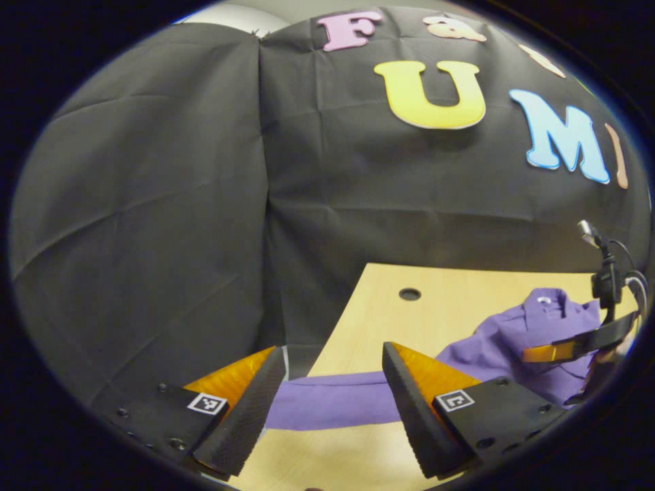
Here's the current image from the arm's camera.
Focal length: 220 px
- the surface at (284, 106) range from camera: 0.73 meters
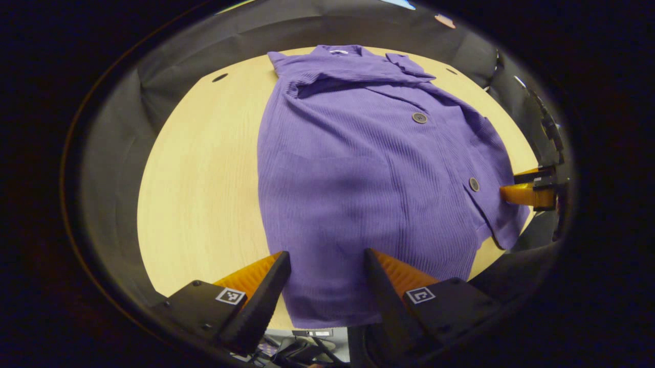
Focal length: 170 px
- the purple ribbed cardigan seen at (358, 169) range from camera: 0.17 meters
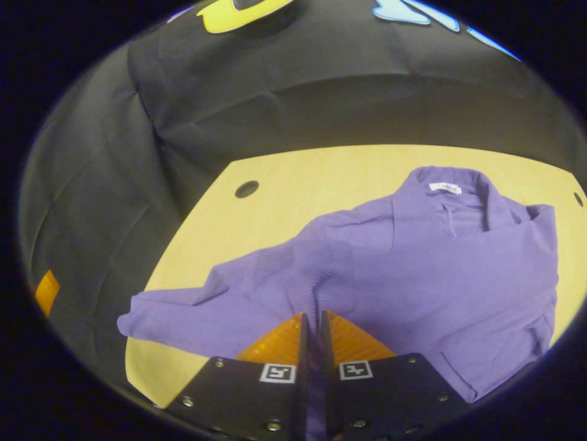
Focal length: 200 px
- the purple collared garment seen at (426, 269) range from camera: 0.17 meters
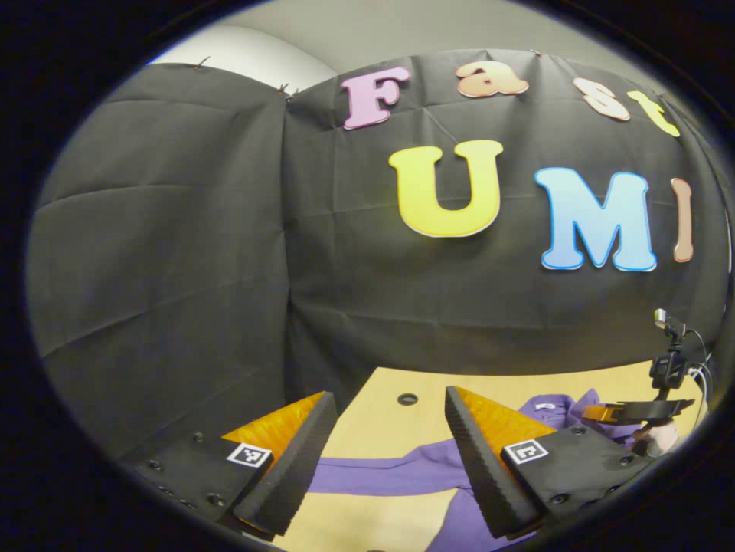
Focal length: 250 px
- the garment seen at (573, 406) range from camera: 0.38 meters
